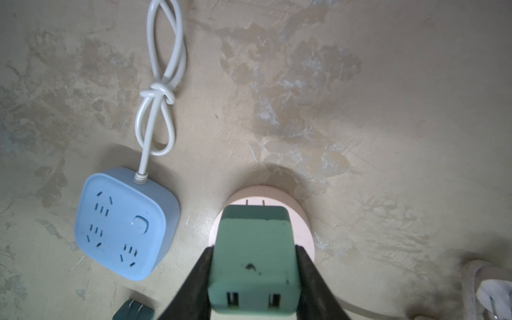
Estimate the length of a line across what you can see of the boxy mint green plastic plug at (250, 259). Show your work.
Actual size ~ 3.8 cm
Edges: (212, 258), (296, 261)
Apparent size = sqrt((296 - 212)**2 + (261 - 258)**2) = 84 px
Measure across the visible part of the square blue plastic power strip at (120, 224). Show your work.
Actual size ~ 9.9 cm
Edges: (101, 264), (142, 184)
Apparent size = sqrt((142 - 101)**2 + (264 - 184)**2) = 90 px
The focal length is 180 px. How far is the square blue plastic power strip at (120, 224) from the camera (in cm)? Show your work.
Distance from the camera = focal length * actual size / apparent size = 180 * 9.9 / 90 = 19.8 cm
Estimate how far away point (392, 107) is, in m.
0.159
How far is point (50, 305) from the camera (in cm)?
26.5
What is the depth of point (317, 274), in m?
0.077
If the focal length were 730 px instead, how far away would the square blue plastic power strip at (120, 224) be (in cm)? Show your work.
Distance from the camera = focal length * actual size / apparent size = 730 * 9.9 / 90 = 80.3 cm
